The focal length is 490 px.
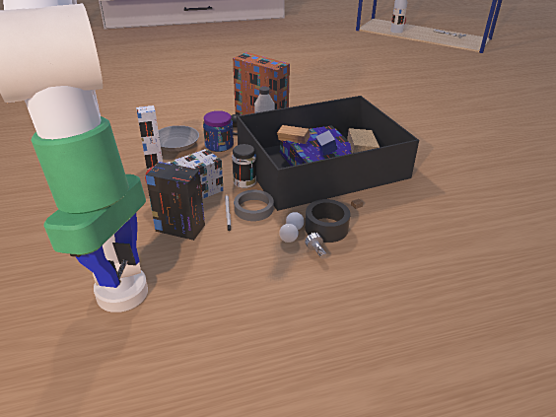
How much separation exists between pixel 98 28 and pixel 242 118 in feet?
4.59

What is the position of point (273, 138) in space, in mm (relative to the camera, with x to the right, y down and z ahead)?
(-13, -208, 1436)

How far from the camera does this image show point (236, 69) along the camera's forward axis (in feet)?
4.89

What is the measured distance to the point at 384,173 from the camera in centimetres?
127.5

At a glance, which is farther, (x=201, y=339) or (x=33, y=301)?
(x=33, y=301)

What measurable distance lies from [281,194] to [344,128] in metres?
0.45

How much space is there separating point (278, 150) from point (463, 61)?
111.8 centimetres

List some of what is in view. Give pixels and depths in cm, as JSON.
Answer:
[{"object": "bowl", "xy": [177, 137], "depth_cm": 148.1}, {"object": "jar", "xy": [218, 131], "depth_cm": 138.1}, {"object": "block", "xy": [294, 134], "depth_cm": 131.9}]

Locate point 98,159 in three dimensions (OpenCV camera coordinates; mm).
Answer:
(-169, -46, 458)

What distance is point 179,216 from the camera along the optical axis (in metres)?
1.08

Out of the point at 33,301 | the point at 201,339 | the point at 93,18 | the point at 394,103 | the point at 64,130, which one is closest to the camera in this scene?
the point at 64,130

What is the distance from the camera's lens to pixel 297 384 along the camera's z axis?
2.693 ft

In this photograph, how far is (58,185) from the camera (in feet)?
1.51

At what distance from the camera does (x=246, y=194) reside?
4.012 ft

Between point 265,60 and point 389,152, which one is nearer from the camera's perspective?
point 389,152

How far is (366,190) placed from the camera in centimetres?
127.8

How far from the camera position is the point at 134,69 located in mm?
1930

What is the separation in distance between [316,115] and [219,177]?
1.296ft
